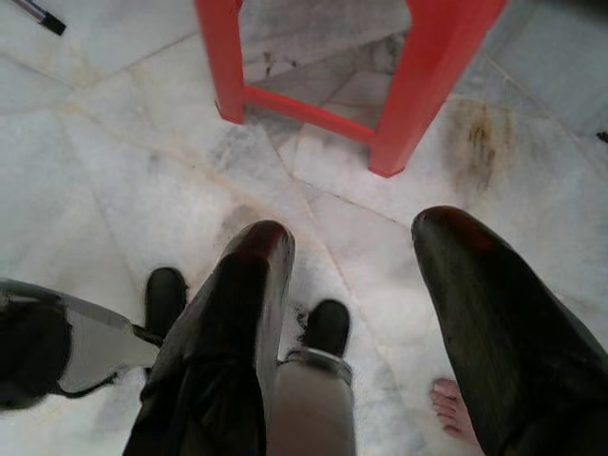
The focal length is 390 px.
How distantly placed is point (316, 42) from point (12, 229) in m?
0.62

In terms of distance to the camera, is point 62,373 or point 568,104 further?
point 568,104

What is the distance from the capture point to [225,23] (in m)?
0.40

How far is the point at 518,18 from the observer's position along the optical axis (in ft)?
2.22

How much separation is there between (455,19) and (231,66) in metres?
0.29

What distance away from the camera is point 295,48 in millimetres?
678

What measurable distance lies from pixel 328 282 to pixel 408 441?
0.957 feet

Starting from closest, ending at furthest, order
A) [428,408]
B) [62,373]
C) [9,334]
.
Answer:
[9,334], [62,373], [428,408]

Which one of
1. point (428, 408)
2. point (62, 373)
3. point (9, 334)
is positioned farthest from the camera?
point (428, 408)

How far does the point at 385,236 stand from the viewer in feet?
2.16

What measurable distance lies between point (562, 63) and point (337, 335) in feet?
2.01

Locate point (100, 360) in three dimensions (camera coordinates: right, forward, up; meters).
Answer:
(-0.208, 0.391, -0.136)

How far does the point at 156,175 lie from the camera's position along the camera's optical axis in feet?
2.19

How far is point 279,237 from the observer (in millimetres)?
104

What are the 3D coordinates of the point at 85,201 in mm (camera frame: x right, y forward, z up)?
(-381, 665, 43)

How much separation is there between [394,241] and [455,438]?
337 mm

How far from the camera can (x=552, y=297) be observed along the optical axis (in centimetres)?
6.7

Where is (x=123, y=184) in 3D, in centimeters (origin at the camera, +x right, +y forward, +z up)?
(-31.4, 66.7, 7.2)

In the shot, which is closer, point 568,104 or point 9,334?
point 9,334

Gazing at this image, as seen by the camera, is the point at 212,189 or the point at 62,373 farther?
the point at 212,189

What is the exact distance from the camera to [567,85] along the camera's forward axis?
2.205ft

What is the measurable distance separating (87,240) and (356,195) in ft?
1.54

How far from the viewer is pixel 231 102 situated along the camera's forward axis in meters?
0.58
